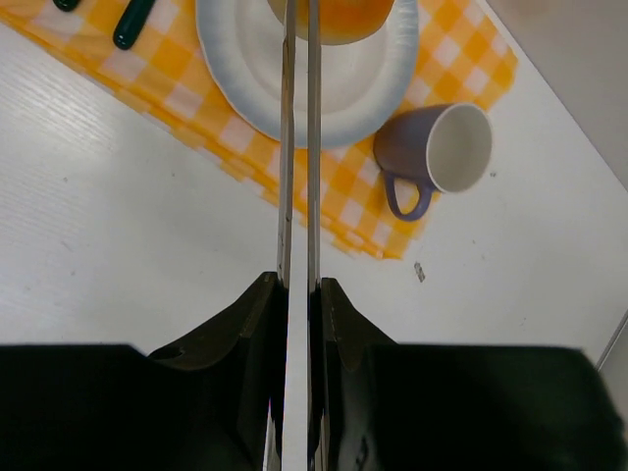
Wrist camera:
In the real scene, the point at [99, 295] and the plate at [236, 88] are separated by 21.9 cm, point to point.
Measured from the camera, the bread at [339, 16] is 22.4 cm away.
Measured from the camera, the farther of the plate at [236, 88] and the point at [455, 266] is the point at [455, 266].
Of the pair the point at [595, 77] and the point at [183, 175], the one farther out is the point at [595, 77].
